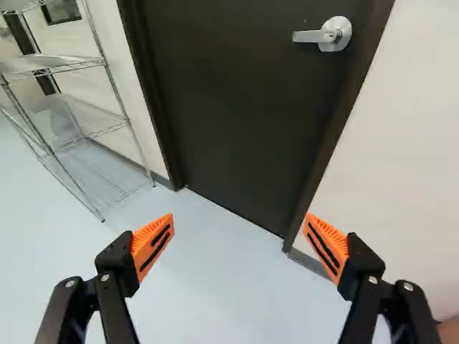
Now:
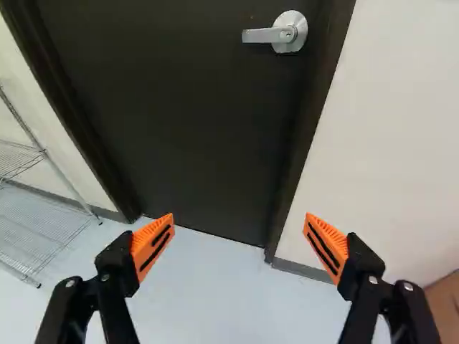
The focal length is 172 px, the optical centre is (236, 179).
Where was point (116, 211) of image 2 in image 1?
[168, 178]
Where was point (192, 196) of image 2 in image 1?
[228, 175]
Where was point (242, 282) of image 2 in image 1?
[256, 262]
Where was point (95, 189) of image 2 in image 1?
[155, 156]
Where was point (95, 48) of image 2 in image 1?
[178, 43]
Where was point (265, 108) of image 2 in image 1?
[304, 101]
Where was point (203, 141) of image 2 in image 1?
[246, 126]
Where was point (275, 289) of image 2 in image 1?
[285, 278]
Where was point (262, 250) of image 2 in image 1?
[282, 240]
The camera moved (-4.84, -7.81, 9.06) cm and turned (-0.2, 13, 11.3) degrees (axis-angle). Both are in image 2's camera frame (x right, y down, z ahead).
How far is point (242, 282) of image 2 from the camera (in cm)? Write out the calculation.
Match in image 1: (256, 262)
Lens distortion: small
Without the rotation = (256, 262) rotated by (0.2, -13, -11.3) degrees = (233, 259)
Disparity in y = 259 − 282 = -23 px
Pixels from centre = 259 − 179 = 80 px
Depth = (focal length × move down − pixels from centre × move ahead) / disparity = (172 × (-7.81) − 80 × 9.06) / (-23) = (-1343.32 − 724.8) / (-23) = -2068.12 / (-23) = 89.9 cm
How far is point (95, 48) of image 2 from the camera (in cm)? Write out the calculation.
Match in image 1: (178, 43)
Lens distortion: small
Without the rotation = (178, 43) rotated by (0.2, -13, -11.3) degrees = (99, 44)
Disparity in x = 99 − 95 = 4 px, too small to triangulate
Depth ≈ 52.5 cm
